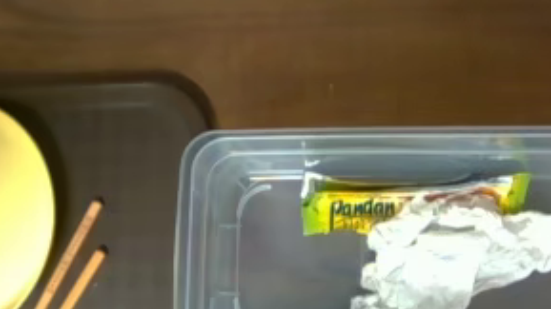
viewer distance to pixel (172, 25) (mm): 466
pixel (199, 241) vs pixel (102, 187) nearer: pixel (199, 241)
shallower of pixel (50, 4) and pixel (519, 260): pixel (519, 260)
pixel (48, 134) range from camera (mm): 455
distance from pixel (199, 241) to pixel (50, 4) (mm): 256
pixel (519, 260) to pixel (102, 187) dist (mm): 280
